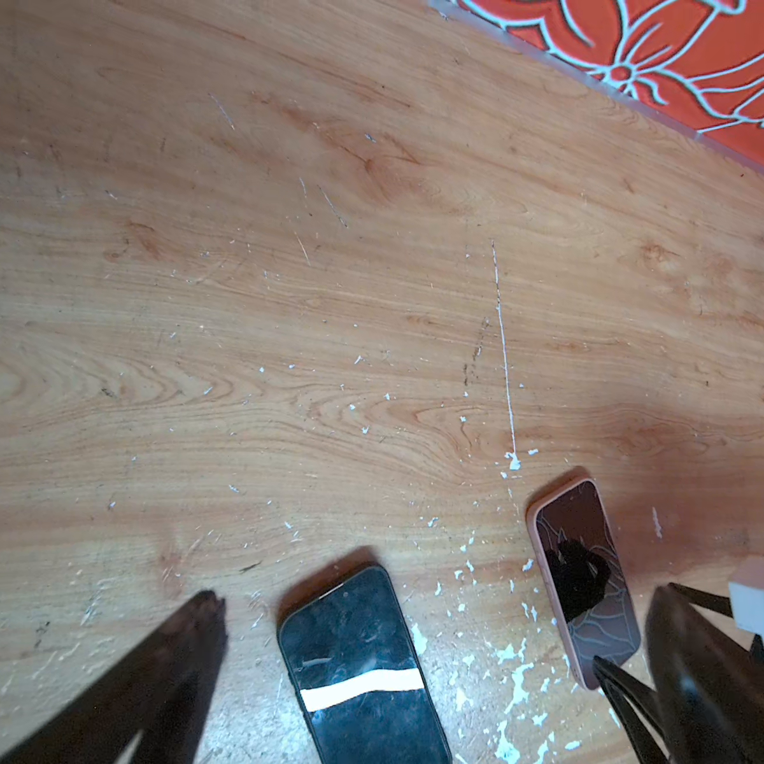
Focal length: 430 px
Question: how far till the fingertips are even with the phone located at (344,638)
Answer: Approximately 11 centimetres.

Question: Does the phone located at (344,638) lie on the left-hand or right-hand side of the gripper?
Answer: Left.

